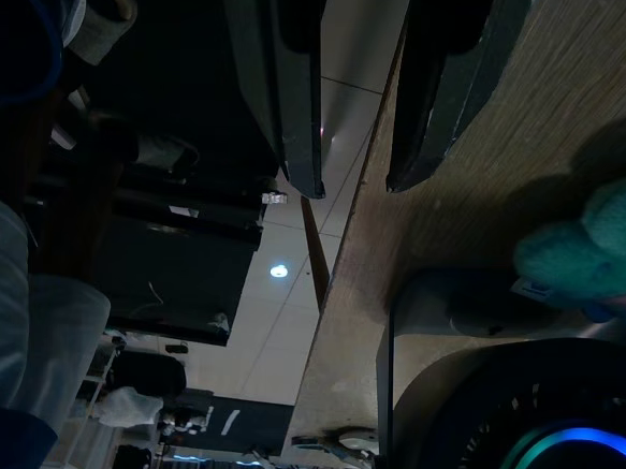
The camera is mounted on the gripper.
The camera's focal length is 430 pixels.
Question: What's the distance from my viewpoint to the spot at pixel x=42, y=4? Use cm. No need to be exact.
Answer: Its depth is about 58 cm.

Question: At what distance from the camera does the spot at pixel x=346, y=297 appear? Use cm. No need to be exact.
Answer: 24 cm from the camera.

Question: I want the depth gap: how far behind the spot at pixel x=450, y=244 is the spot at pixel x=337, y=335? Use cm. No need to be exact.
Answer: It's 10 cm farther away.

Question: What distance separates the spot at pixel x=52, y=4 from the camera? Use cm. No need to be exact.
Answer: The depth is 65 cm.

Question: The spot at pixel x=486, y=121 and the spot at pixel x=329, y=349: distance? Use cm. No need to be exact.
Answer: Straight line: 22 cm.

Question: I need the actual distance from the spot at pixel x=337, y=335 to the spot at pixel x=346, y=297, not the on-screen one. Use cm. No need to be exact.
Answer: Somewhere around 6 cm.

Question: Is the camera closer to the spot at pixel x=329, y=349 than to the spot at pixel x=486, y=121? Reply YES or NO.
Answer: NO

